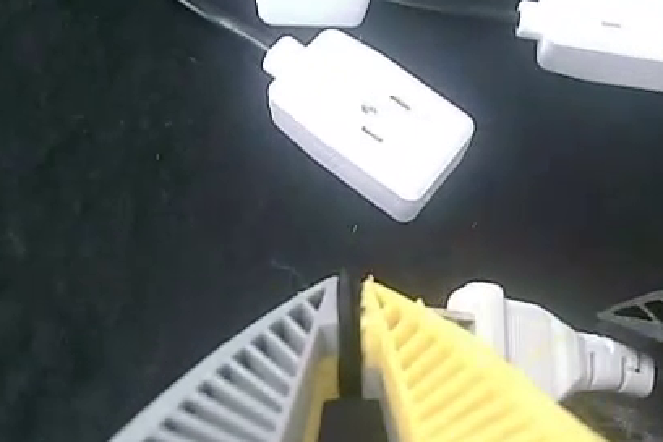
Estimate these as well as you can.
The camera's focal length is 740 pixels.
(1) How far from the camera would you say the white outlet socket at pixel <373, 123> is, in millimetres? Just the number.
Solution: 183
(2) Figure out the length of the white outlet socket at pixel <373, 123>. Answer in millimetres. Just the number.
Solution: 56
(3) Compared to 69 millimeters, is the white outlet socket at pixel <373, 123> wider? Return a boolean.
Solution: False
